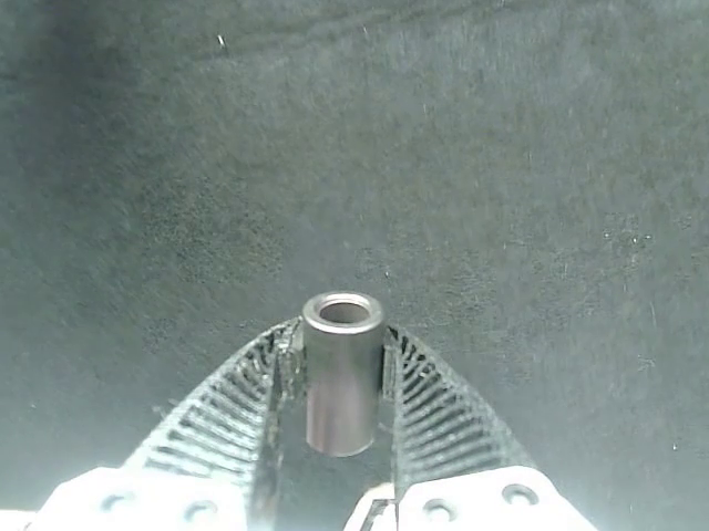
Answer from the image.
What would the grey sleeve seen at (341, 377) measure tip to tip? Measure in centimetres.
roughly 4.3 cm
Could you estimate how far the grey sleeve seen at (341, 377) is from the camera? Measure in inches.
roughly 4.8 in
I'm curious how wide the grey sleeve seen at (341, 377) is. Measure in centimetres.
roughly 1.9 cm
